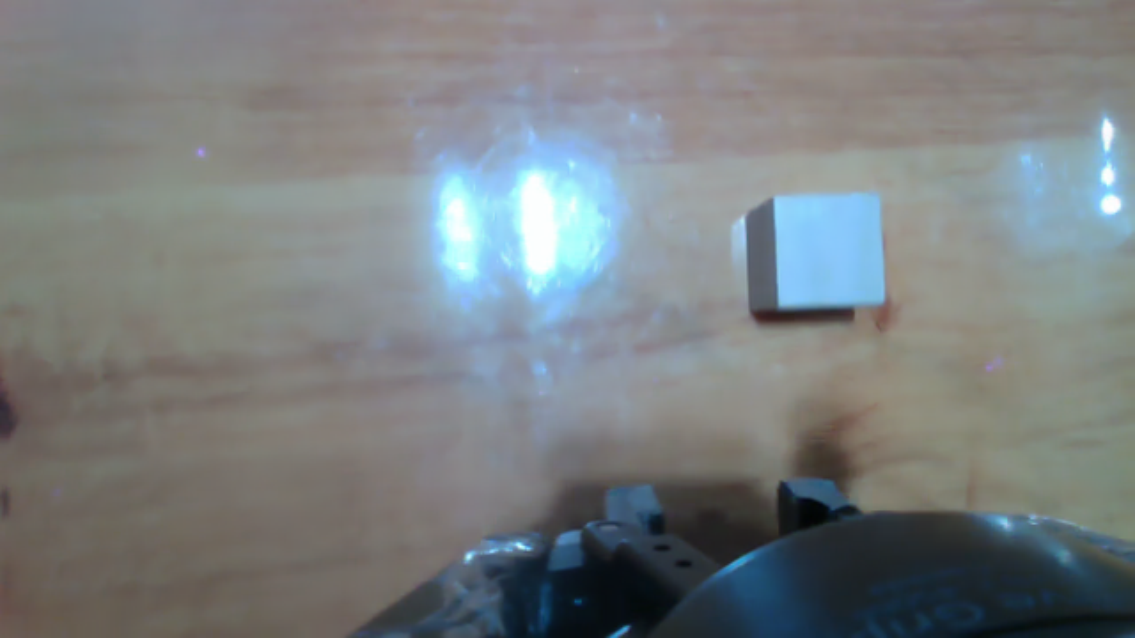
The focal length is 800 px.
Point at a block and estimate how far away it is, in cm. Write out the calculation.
Pixel: (813, 233)
Endpoints: (748, 255), (883, 249)
Span in the image = sqrt((883 - 748)**2 + (255 - 249)**2) = 135 px
Physical span ~ 6.2 cm
Distance from the camera = focal length * physical span / span in the image = 800 * 6.2 / 135 = 36.7 cm
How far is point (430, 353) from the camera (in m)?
0.404
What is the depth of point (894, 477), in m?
0.409
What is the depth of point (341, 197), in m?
0.405
